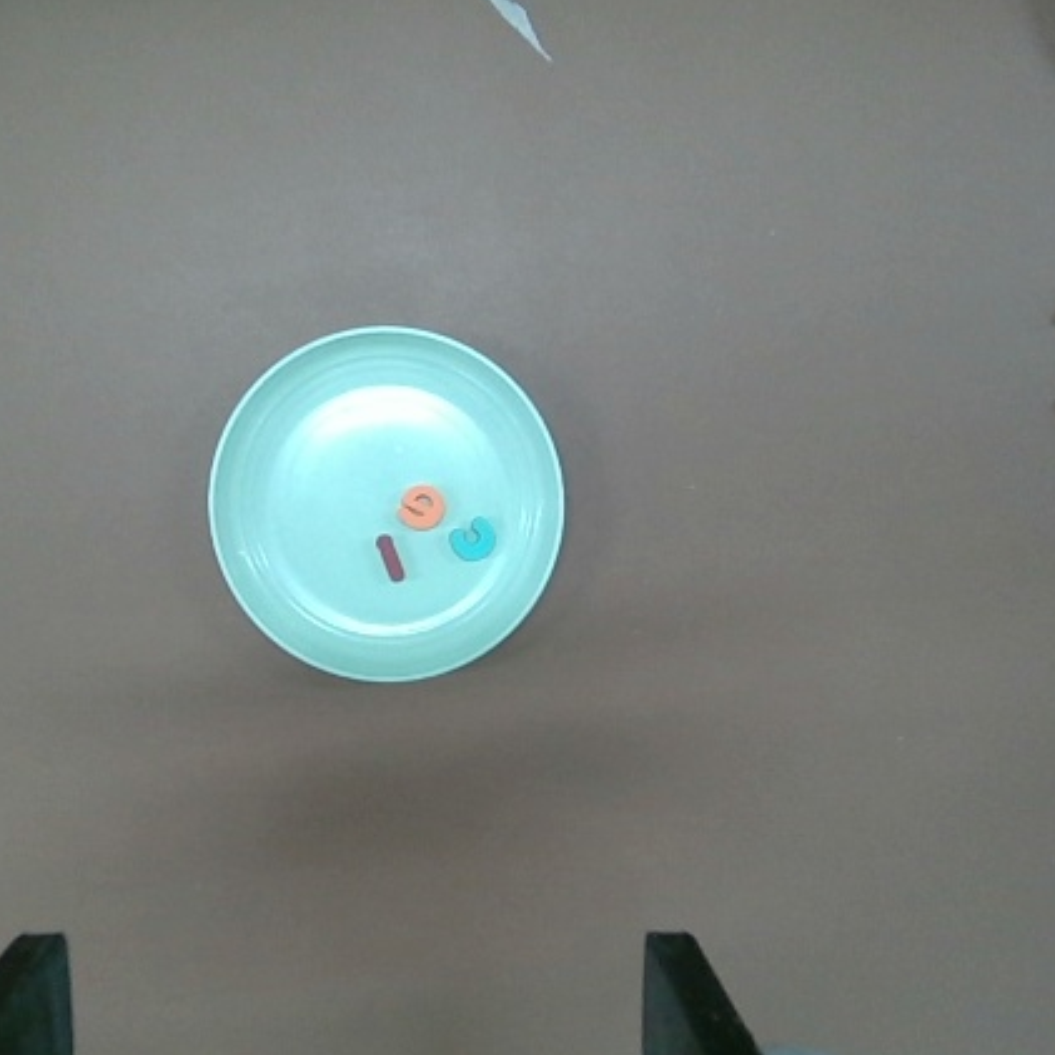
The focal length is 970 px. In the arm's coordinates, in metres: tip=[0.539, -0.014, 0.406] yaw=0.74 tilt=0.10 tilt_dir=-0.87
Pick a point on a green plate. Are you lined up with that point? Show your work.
Green plate: pixel (377, 590)
Spot straight below the gripper: (406, 565)
Error right in the image ≈ -0.017 m
Error up in the image ≈ -0.014 m
Image right, in the arm's axes = (cos(yaw), sin(yaw)) = (cos(0.74), sin(0.74)) = (0.738, 0.674)
Image up, in the arm's axes = (-sin(yaw), cos(yaw)) = (-0.674, 0.738)
Move = error right × image right + error up × image up = -0.017 × (0.738, 0.674) + (-0.014) × (-0.674, 0.738) = (-0.003, -0.022) m
Target = tip + move = (0.539, -0.014) + (-0.003, -0.022) = (0.536, -0.036) m
Length of the move = √((-0.003)² + (-0.022)²) = 0.022 m
Lined up (within 0.02 m)? 0.022 ≥ 0.02, so no
